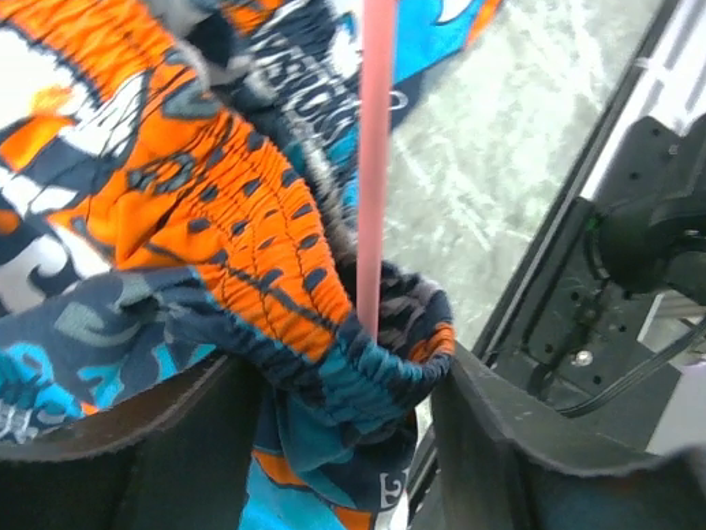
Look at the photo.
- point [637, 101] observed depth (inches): 15.4
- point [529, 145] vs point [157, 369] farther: point [529, 145]
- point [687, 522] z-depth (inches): 1.3
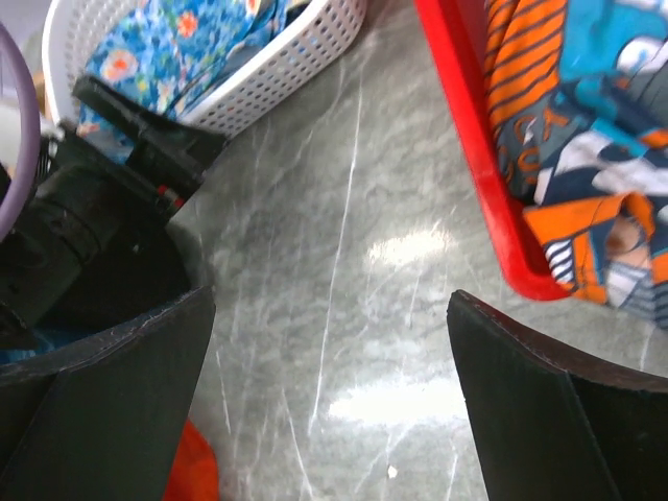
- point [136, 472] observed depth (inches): 3.8
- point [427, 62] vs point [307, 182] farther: point [307, 182]
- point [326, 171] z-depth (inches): 14.6
